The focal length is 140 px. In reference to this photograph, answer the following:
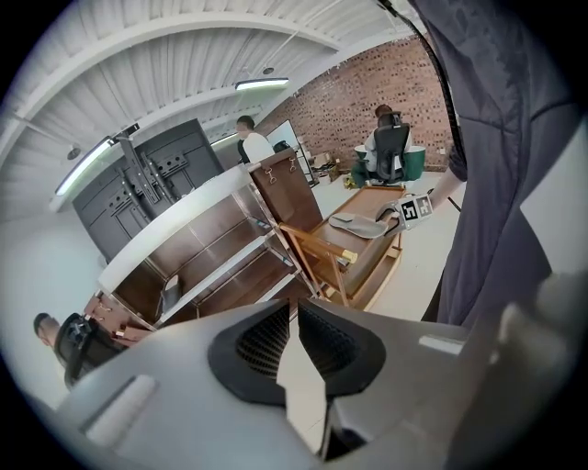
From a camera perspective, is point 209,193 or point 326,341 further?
point 209,193

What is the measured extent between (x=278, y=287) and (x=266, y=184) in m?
0.549

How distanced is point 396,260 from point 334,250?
0.842m

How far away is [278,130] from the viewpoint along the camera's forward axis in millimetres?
3079

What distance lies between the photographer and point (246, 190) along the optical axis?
21.23 inches

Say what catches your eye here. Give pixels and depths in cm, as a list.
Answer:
- slipper (359, 222): 57.6 cm

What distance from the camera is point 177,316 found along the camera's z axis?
0.595 meters

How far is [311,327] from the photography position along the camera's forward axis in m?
0.089

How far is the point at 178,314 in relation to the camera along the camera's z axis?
617 millimetres

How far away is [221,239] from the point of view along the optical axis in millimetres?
832

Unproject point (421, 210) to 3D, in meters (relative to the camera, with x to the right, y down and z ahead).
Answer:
(0.346, -0.063, 0.300)

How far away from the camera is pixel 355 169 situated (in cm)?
192.0

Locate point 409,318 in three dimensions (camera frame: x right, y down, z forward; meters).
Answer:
(0.749, 0.555, 0.668)

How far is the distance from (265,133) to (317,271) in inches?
219.49

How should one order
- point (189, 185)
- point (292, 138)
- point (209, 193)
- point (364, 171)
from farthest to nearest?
1. point (292, 138)
2. point (364, 171)
3. point (189, 185)
4. point (209, 193)

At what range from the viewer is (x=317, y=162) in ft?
10.981

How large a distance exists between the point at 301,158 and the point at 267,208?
10.970 ft

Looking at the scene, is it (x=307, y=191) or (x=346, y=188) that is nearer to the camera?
(x=307, y=191)
